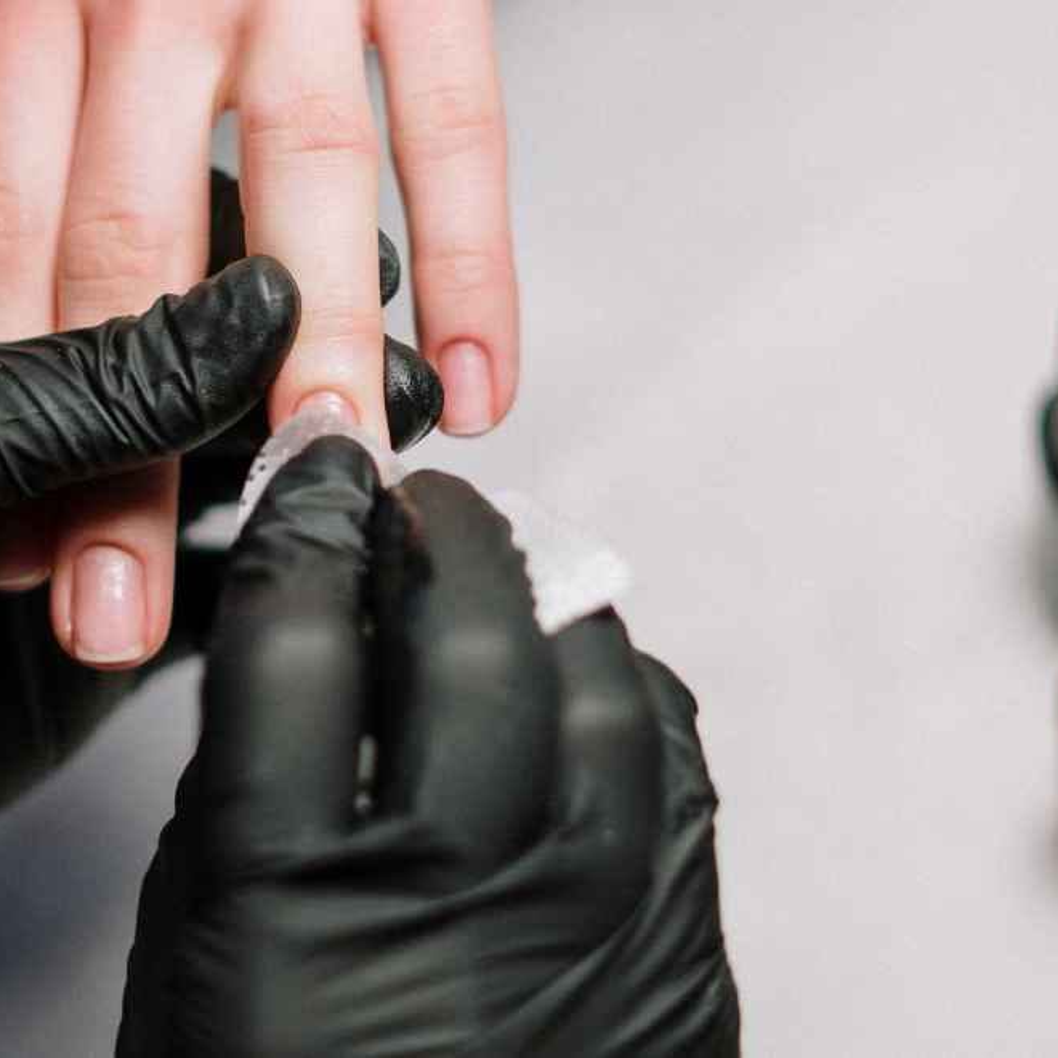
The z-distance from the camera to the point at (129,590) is 39.8cm.
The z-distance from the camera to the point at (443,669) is 33.1cm.
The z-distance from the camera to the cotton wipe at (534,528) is 35.7cm.
